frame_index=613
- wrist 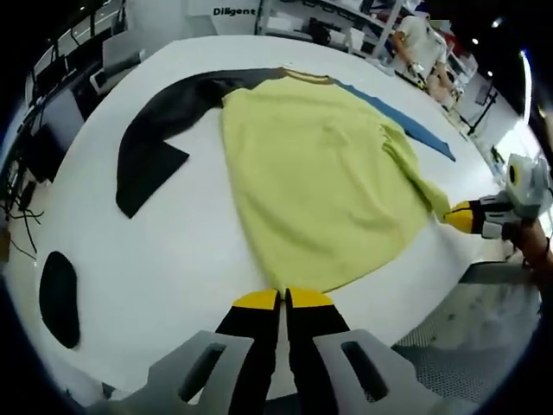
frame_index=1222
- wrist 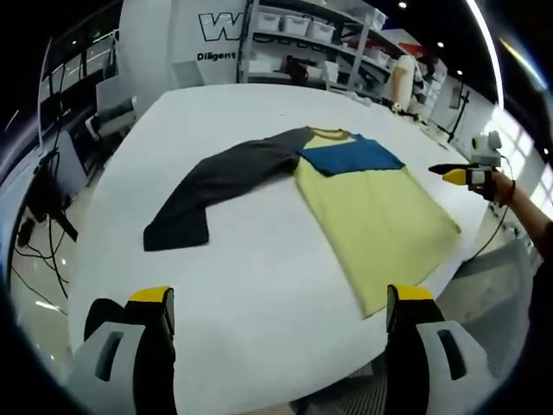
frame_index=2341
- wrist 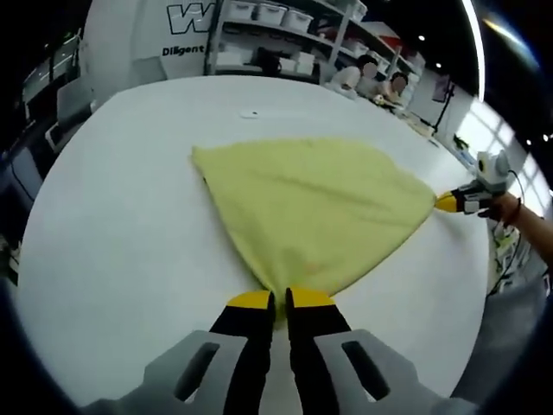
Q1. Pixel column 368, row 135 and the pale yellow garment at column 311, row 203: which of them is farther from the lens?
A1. Pixel column 368, row 135.

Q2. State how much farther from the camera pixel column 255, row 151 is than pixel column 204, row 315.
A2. 13.5 cm.

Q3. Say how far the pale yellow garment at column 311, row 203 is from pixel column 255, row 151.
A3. 10.9 cm.

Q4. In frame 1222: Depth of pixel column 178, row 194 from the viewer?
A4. 23.3 cm.

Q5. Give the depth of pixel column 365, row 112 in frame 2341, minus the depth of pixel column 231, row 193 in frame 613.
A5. 52.2 cm.

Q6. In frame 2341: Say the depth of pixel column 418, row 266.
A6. 16.8 cm.

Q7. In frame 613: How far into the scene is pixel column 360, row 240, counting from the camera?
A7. 16.0 cm.

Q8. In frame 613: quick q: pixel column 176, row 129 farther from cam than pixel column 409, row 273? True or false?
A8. True.

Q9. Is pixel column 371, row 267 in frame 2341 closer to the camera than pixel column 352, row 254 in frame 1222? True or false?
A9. True.

